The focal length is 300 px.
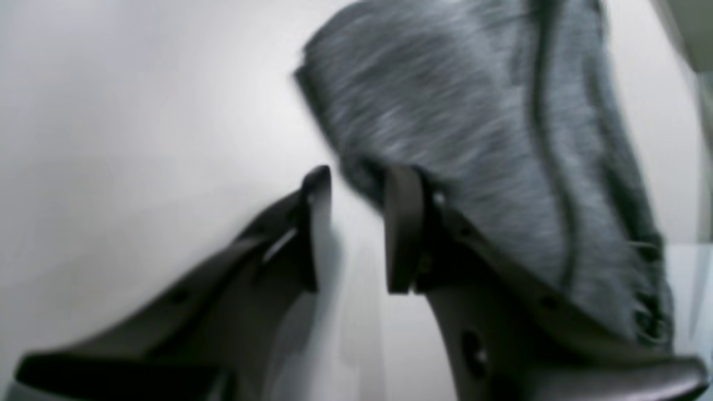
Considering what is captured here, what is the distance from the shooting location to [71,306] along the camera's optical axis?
81 millimetres

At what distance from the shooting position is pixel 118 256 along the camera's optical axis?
8.8 cm

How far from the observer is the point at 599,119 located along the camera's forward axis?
26.8cm

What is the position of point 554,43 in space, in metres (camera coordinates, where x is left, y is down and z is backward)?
(-0.156, -0.130, -0.244)

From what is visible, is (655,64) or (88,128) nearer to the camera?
(88,128)

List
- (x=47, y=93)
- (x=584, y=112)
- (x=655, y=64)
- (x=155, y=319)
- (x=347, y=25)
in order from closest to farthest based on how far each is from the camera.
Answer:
(x=155, y=319) < (x=47, y=93) < (x=347, y=25) < (x=584, y=112) < (x=655, y=64)

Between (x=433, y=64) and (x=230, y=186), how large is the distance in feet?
0.395

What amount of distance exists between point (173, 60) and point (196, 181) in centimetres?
4.1

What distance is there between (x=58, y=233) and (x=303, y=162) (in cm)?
7.6

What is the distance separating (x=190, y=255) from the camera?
3.81 inches

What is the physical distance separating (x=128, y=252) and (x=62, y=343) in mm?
27

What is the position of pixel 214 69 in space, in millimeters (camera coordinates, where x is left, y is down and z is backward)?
(52, -47, -106)

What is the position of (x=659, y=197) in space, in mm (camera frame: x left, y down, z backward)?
(-347, -7, -349)

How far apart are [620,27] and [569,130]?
23.7cm

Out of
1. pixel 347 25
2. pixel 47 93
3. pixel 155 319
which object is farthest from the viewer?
pixel 347 25

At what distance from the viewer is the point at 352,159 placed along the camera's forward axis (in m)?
0.133

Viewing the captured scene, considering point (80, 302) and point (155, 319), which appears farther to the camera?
point (80, 302)

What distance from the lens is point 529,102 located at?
0.218 m

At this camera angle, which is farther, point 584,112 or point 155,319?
point 584,112

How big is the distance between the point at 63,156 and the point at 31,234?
0.89 inches

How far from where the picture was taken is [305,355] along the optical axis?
0.363 ft

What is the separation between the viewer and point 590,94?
26.7 centimetres

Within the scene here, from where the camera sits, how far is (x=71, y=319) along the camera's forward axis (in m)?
0.081
